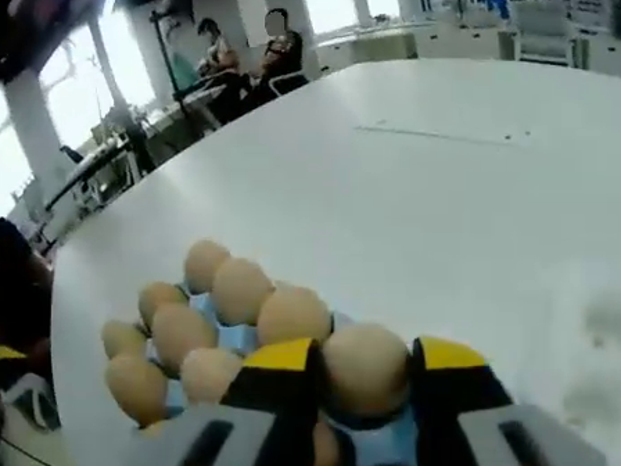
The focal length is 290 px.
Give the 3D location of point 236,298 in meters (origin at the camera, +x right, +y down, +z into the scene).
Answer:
(-0.045, 0.039, 0.167)

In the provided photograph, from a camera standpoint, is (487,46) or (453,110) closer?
(453,110)

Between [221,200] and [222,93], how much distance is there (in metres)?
2.223

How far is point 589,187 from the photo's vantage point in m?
0.187

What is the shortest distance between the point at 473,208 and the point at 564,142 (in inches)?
7.73

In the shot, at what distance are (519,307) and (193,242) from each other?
0.339 meters

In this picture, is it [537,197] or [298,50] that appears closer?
[537,197]

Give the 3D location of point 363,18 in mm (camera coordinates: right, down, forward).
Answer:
(982, -4755, 5144)

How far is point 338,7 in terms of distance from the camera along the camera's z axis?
473.2cm

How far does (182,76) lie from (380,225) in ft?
5.910

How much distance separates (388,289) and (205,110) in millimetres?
2222

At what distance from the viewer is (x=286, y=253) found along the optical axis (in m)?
0.270

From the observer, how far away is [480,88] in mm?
462

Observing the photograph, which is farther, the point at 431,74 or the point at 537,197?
the point at 431,74

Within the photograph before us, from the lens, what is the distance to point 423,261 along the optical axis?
0.685 feet

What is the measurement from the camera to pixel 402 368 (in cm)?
9.7

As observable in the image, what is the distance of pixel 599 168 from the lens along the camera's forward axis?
0.644ft

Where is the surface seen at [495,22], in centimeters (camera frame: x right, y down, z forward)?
(153.5, -183.6, 165.8)

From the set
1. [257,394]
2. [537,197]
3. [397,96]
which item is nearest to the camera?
[257,394]

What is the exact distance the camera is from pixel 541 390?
0.082 metres

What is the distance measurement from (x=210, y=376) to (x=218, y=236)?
23.2cm

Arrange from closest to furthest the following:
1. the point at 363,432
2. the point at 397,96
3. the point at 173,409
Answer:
1. the point at 363,432
2. the point at 173,409
3. the point at 397,96

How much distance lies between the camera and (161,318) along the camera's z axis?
156 millimetres
